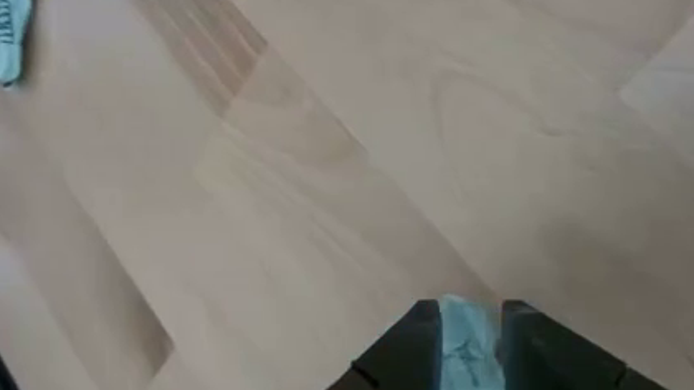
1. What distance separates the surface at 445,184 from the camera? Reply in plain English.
Around 4.7 inches.
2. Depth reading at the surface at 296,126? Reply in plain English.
Maybe 5.6 inches.
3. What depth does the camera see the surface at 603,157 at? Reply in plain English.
The camera is 3.9 inches from the surface at 603,157.
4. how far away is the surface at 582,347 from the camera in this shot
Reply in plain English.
Approximately 3.0 inches.
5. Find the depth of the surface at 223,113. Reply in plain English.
Depth: 6.2 inches.
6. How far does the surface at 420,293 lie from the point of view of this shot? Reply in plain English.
Estimated at 4.9 inches.
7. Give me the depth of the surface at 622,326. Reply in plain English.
That's 3.8 inches.
